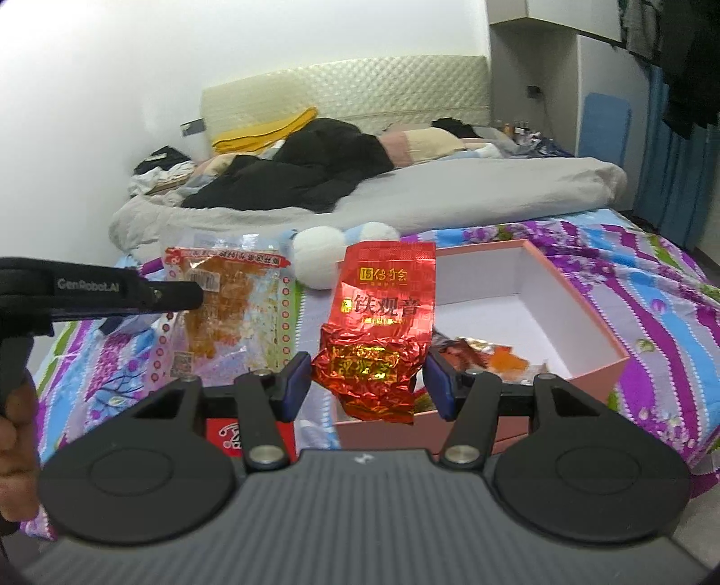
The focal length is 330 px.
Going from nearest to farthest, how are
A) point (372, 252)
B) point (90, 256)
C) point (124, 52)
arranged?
1. point (372, 252)
2. point (90, 256)
3. point (124, 52)

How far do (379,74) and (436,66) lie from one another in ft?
1.205

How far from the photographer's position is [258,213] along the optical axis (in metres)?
0.873

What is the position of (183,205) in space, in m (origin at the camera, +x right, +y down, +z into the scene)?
(-0.606, -0.242, 0.970)

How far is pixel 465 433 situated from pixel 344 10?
2.273 metres

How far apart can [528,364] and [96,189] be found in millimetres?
1948

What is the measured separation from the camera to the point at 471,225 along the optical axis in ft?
2.619

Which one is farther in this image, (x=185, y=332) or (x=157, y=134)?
(x=157, y=134)

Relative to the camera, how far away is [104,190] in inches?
52.99

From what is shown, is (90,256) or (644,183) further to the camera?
(644,183)

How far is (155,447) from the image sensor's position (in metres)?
0.051

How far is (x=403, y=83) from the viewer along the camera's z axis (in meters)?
1.784

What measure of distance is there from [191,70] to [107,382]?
2083 mm

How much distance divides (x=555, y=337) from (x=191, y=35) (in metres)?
2.452

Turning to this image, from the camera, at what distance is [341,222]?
81.0 centimetres

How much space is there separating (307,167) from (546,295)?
2.639 feet

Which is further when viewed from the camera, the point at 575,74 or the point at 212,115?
the point at 212,115

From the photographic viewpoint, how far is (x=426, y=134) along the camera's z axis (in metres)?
1.303

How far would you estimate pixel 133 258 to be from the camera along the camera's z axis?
940mm

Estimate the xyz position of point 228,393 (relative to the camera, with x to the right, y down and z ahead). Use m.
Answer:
(-0.039, 0.033, 0.085)

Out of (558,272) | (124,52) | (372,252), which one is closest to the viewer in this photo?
(372,252)

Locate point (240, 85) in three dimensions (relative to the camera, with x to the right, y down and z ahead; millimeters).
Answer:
(-776, -1194, 1707)

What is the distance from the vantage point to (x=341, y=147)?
1028 millimetres
